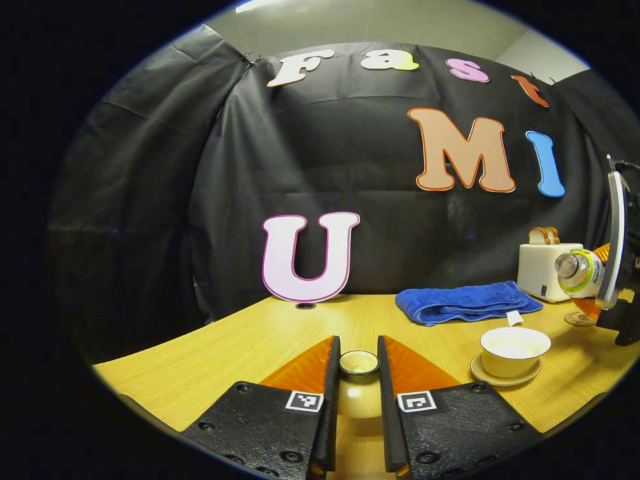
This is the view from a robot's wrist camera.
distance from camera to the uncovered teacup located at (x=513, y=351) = 125 millimetres
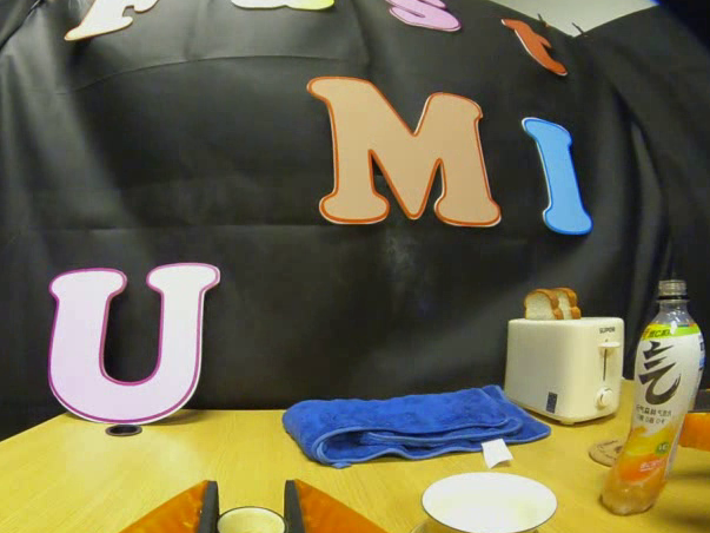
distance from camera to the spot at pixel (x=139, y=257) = 566 millimetres
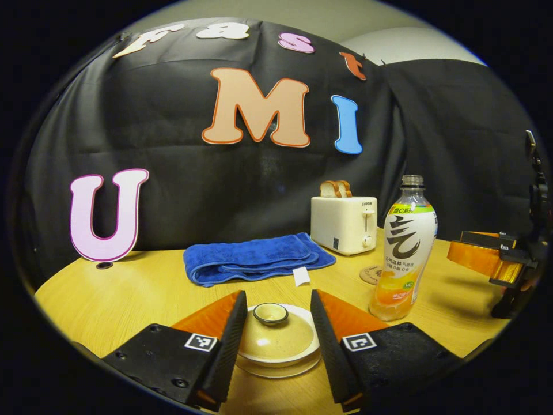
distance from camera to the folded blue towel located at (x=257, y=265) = 369 millimetres
